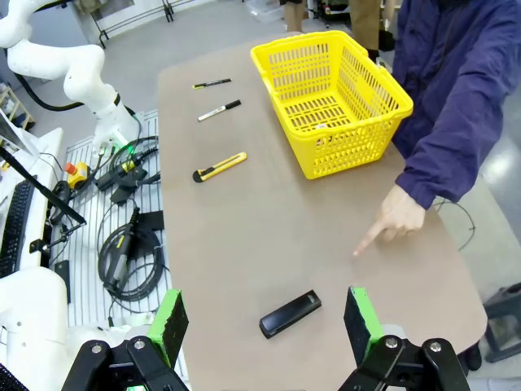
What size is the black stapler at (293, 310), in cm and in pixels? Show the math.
Physical size ≈ 11.9 cm
Edge pixels: (261, 331), (317, 296)
Size in the image = √((317 − 261)² + (331 − 296)²) = 66 px
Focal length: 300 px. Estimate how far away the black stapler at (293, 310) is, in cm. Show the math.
Depth = focal length × physical size ÷ size in the image = 300 × 11.9 ÷ 66 = 54.1 cm
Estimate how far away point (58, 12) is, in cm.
241.5
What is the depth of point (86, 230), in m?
0.794
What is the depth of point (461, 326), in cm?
41.6
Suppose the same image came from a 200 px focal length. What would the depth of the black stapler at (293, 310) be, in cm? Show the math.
Depth = focal length × physical size ÷ size in the image = 200 × 11.9 ÷ 66 = 36.1 cm
